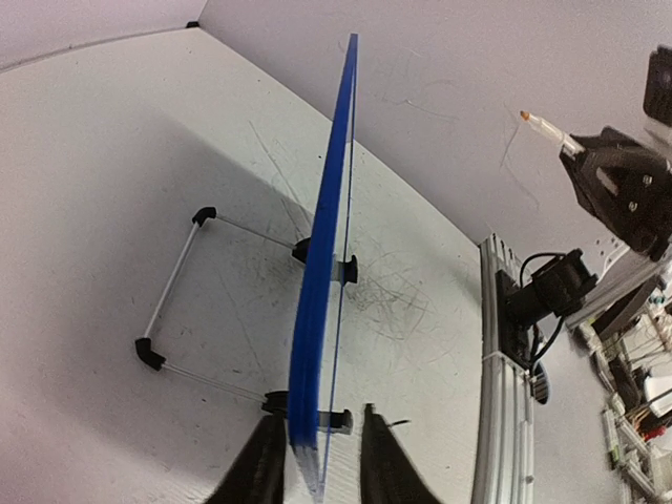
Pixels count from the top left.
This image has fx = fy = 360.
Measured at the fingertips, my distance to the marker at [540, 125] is 18.1 centimetres.
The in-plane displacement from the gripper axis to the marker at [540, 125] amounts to 11.7 centimetres right and 7.6 centimetres up.
